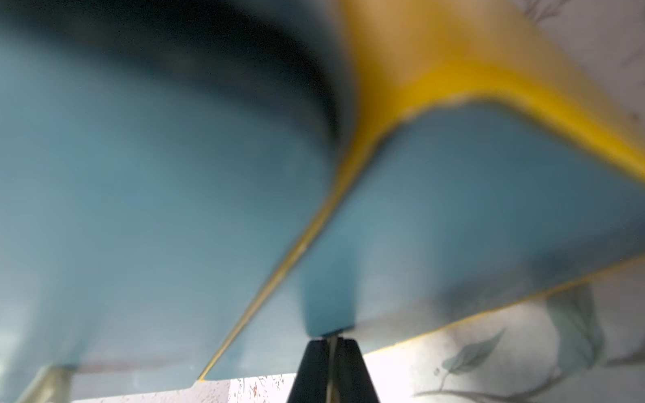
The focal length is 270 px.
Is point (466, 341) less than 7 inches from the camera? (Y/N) Y.
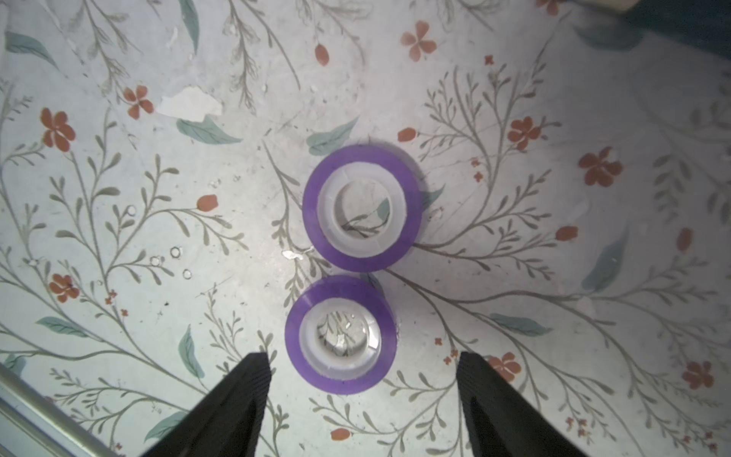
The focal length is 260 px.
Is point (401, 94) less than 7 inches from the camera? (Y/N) Y.
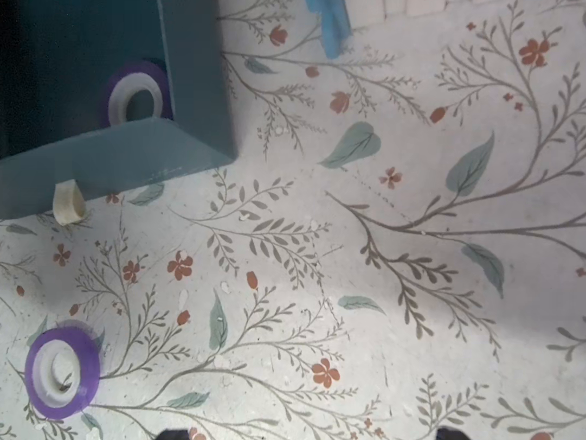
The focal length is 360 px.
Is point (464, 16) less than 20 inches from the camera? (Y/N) Y.
